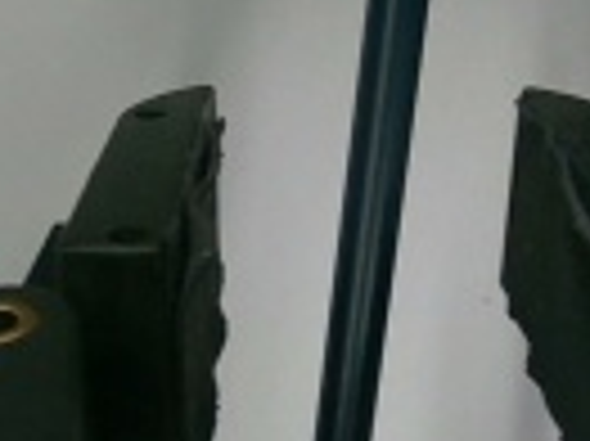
- I need to know which of the point at (497,321) and the point at (2,380) is farther from the camera.
- The point at (497,321)
- What's the camera depth reading for the point at (141,200)? Answer in inches. Spell it out.
- Three inches
- Give me the depth of the point at (322,263). Answer in inches. Spell it out.
- Nine inches
- How far from the camera would you say the point at (403,321) is? Answer in inches. Spell it out.
- Nine inches
- Depth to the point at (231,6), please. Answer in inches. Spell it out.
- Ten inches
- Please tell me the depth of the point at (587,11) as seen from the camera. Answer in inches. Spell it out.
- Eleven inches
